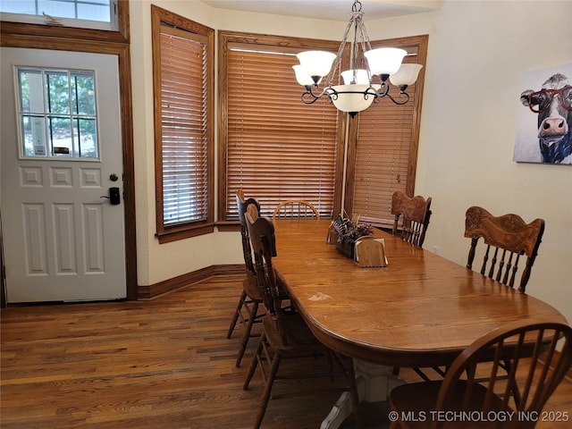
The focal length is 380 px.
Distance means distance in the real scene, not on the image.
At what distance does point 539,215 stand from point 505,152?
559 mm

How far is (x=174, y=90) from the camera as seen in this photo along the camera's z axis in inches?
132

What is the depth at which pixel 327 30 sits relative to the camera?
380cm

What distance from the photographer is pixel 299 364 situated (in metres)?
2.45

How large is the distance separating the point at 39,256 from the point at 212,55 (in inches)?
91.2

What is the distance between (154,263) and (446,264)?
7.89 feet

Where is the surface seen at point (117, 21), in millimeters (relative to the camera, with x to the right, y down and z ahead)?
(-1305, -1492, 2951)

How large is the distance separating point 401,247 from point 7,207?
9.79 feet

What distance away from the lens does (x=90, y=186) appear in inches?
122

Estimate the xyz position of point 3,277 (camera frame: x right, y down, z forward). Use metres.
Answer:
(-2.28, 0.51, 3.06)

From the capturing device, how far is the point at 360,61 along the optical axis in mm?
3805

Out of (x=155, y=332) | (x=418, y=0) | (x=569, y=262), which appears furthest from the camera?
(x=418, y=0)

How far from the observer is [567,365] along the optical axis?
1119 millimetres

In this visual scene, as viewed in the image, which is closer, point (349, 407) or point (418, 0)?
point (349, 407)

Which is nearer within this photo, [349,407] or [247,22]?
[349,407]

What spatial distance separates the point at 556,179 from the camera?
2406 millimetres

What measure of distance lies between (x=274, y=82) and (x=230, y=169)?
3.22 feet

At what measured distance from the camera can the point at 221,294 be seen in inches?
138

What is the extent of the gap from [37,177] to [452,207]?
3.47 m

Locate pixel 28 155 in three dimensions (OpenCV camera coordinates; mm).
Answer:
(-2008, -463, 2967)

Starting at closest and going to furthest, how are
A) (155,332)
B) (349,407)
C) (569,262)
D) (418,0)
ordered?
(349,407)
(569,262)
(155,332)
(418,0)

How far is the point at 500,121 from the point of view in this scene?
2.88m

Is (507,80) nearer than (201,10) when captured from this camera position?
Yes
